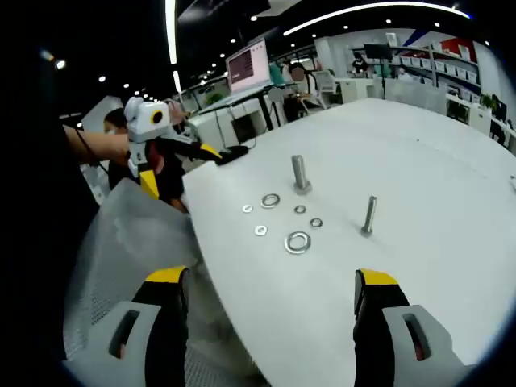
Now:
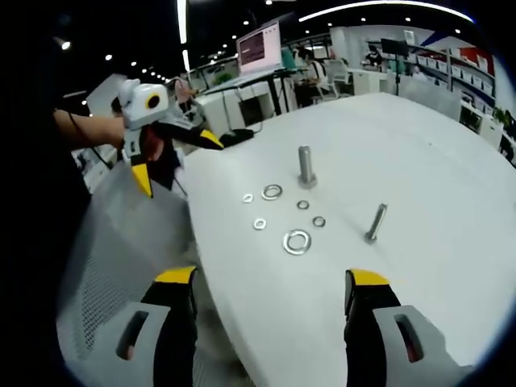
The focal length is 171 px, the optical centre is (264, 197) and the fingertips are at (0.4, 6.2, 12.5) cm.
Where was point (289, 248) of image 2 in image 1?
[291, 249]
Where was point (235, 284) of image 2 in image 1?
[242, 288]
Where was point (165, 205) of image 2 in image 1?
[169, 219]
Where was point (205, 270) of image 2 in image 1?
[214, 282]
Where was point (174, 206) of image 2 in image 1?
[177, 221]
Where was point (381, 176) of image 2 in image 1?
[372, 175]
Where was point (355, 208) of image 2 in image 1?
[348, 207]
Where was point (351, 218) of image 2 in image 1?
[346, 215]
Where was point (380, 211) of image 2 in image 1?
[371, 203]
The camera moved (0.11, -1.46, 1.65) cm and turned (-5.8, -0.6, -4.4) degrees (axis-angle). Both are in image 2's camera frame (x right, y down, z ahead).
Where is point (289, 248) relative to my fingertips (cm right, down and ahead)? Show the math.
In image 1: (291, 249)
Lens distortion: small
Corrected for the turn = (291, 249) rotated by (5.8, 0.6, 4.4) degrees = (289, 233)
Disparity in y = 233 - 248 = -15 px
Pixels from centre = 233 - 197 = 36 px
Depth = (focal length * move down - pixels from centre * move ahead) / disparity = (171 * (-1.46) - 36 * 1.65) / (-15) = (-249.66 - 59.4) / (-15) = -309.06 / (-15) = 20.6 cm
Right of the camera ≈ 3.2 cm
Down from the camera ≈ 6.5 cm
From the fingertips = (right, down, depth) - fingertips = (3.2, 6.5, 20.6) - (0.4, 6.2, 12.5) = (2.8, 0.3, 8.1) cm
Is that point where the fingertips would close? no
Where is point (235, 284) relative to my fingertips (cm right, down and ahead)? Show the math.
In image 1: (242, 288)
Lens distortion: noticeable, but triangulation still works here
Corrected for the turn = (242, 288) rotated by (5.8, 0.6, 4.4) degrees = (239, 265)
Disparity in y = 265 - 284 = -19 px
Pixels from centre = 265 - 197 = 68 px
Depth = (focal length * move down - pixels from centre * move ahead) / disparity = (171 * (-1.46) - 68 * 1.65) / (-19) = (-249.66 - 112.2) / (-19) = -361.86 / (-19) = 19.0 cm
Right of the camera ≈ -3.5 cm
Down from the camera ≈ 10.7 cm
From the fingertips = (right, down, depth) - fingertips = (-3.5, 10.7, 19.0) - (0.4, 6.2, 12.5) = (-3.9, 4.5, 6.5) cm
Is that point where the fingertips would close? no
